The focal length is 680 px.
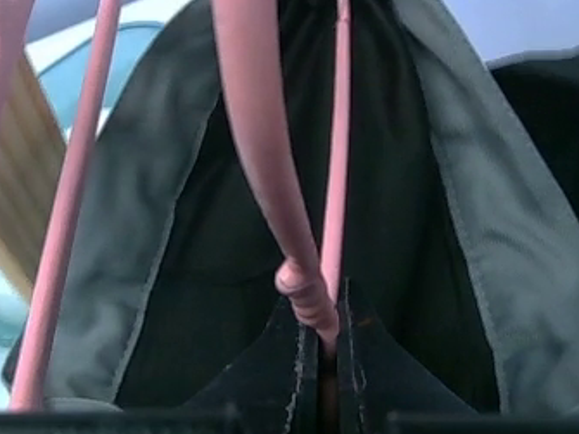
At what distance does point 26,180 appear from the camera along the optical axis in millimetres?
249

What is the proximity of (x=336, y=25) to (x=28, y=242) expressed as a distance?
0.462 feet

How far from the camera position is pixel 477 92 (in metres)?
0.217

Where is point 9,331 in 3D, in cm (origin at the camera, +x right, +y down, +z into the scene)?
(-22.9, 9.4, 57.3)

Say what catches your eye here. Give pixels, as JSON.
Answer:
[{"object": "pink hanger", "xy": [253, 95]}]

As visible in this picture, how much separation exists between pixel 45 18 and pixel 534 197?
0.815 m

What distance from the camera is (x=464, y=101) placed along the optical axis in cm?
22.1

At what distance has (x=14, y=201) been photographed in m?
0.247

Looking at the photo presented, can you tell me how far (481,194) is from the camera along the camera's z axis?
22.3 centimetres

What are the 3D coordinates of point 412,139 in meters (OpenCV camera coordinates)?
(0.040, -0.026, 0.219)

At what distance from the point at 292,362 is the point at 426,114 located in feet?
0.475

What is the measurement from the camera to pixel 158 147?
0.811 ft

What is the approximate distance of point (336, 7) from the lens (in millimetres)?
231

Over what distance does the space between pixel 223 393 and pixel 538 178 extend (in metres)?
0.169

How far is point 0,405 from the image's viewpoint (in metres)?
0.619
